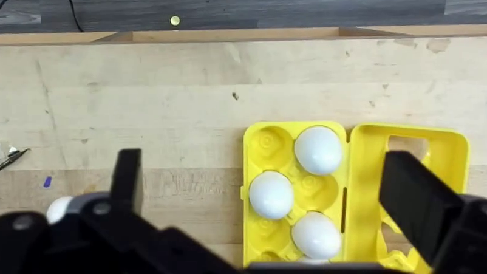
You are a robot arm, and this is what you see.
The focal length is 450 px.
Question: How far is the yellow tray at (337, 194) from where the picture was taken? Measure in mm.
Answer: 460 millimetres

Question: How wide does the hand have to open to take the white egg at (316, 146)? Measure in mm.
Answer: 44 millimetres

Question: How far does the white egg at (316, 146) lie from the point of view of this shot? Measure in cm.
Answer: 43.0 centimetres

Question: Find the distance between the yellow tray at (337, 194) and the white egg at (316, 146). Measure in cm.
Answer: 6.8 centimetres

